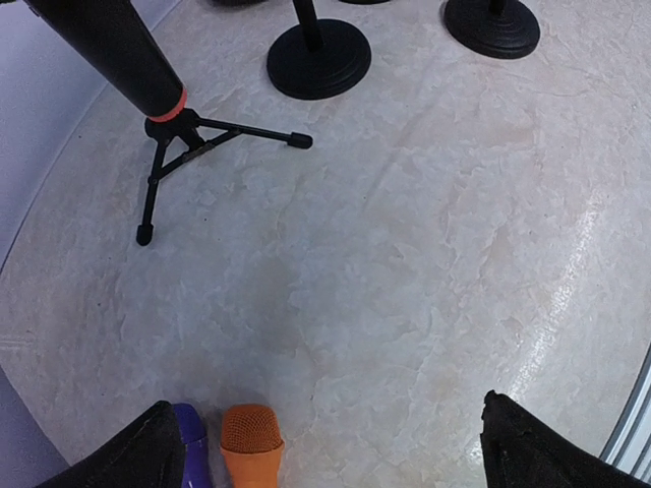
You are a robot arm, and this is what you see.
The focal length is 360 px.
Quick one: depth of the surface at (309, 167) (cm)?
around 31.6 centimetres
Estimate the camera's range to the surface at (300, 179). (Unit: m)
around 0.315 metres
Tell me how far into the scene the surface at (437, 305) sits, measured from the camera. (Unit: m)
around 0.269 metres
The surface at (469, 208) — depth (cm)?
around 28.3 centimetres
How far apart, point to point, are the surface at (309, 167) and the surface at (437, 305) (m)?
around 0.162 metres
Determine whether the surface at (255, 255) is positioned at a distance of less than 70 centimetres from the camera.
yes
